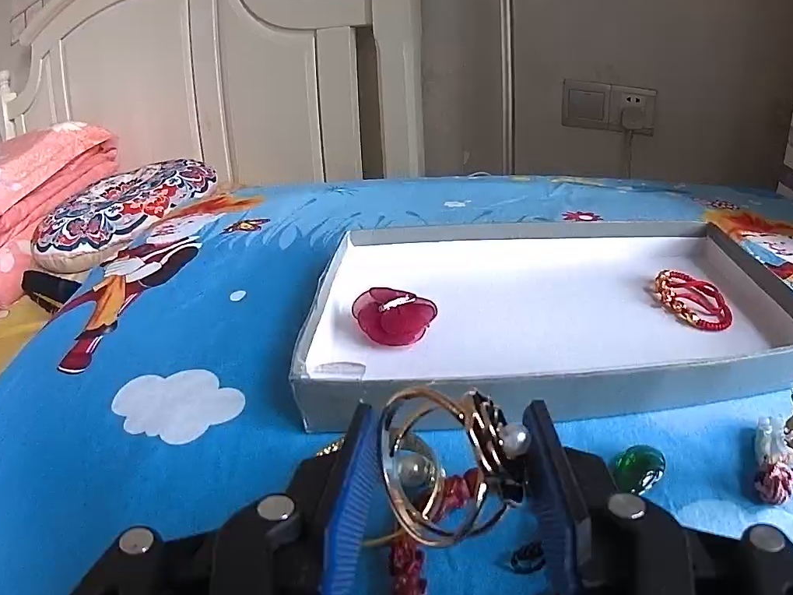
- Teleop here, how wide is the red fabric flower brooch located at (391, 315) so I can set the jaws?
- About 45 millimeters across.
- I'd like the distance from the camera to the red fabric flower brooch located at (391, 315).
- 262 millimeters from the camera.
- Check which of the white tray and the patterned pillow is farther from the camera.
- The patterned pillow lies farther out.
